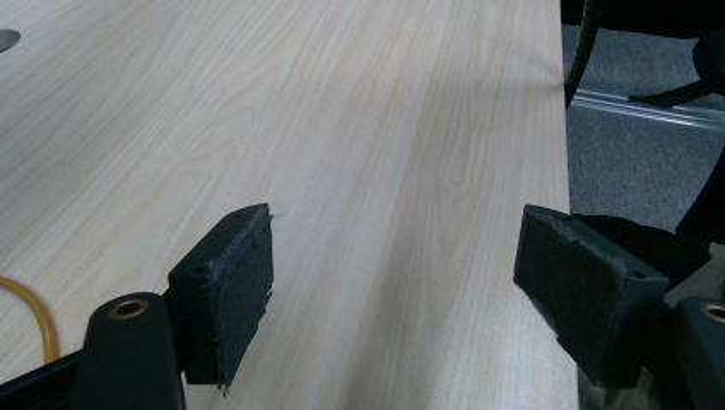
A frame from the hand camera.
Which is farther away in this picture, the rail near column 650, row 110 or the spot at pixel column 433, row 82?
Between the rail near column 650, row 110 and the spot at pixel column 433, row 82, the one lying at greater depth is the rail near column 650, row 110.

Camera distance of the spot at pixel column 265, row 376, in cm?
The camera sees the spot at pixel column 265, row 376 at a depth of 17.8 cm.

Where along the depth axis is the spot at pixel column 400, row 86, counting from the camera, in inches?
The spot at pixel column 400, row 86 sits 11.9 in from the camera.

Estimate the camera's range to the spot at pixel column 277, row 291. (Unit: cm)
The camera is separated from the spot at pixel column 277, row 291 by 20.3 cm.

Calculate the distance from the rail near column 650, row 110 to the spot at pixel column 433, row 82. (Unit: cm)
The distance from the rail near column 650, row 110 to the spot at pixel column 433, row 82 is 137.8 cm.

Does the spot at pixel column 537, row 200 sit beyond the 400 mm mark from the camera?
Nope

